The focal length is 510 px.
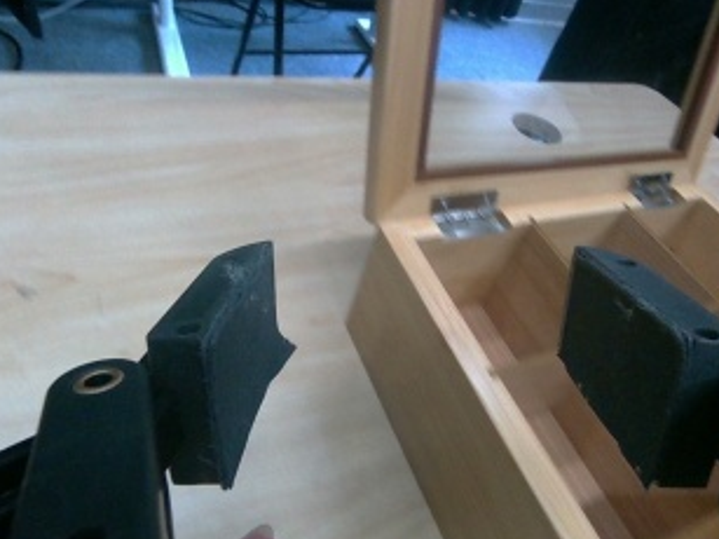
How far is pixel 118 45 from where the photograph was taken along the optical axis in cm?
154.6

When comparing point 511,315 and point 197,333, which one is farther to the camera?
point 511,315

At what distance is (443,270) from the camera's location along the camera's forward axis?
24.6 centimetres

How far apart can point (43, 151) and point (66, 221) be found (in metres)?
0.07

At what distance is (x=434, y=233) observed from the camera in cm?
22.5

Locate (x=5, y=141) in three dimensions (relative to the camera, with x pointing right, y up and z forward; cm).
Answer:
(-21.5, 7.8, 31.3)

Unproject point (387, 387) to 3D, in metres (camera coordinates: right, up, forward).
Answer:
(0.013, -0.055, 0.235)

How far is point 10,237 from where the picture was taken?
0.27 meters

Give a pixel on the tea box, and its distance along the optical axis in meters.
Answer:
[441, 394], 0.194 meters

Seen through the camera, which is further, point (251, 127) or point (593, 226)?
point (251, 127)

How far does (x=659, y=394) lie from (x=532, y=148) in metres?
0.20

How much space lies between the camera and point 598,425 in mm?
229

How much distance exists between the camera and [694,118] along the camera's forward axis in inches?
11.34

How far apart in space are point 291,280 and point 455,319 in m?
0.12

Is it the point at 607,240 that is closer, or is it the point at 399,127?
the point at 399,127

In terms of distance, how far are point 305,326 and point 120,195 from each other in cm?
13.9

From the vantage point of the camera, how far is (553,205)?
0.26 m

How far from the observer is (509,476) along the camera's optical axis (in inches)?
6.44
